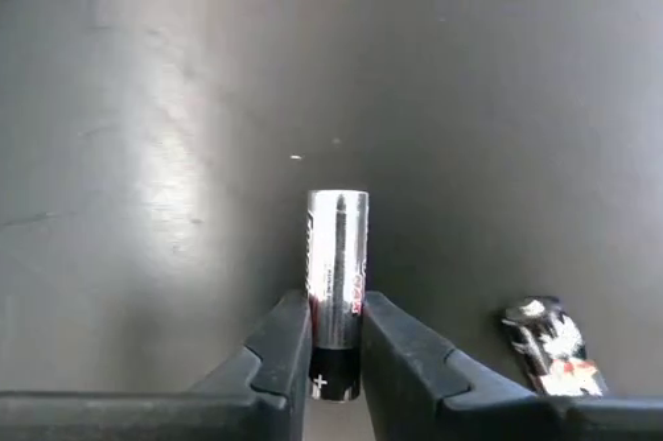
From where the picture was taken, the silvery-black battery at x=337, y=206 is about 97 millimetres away.
The range from the camera to the black-and-copper battery at x=548, y=343 is 101 millimetres.
The true length of the silvery-black battery at x=337, y=206, not its pixel size, is 48 millimetres.
Measured across, the silvery-black battery at x=337, y=206 comes to 12 millimetres.
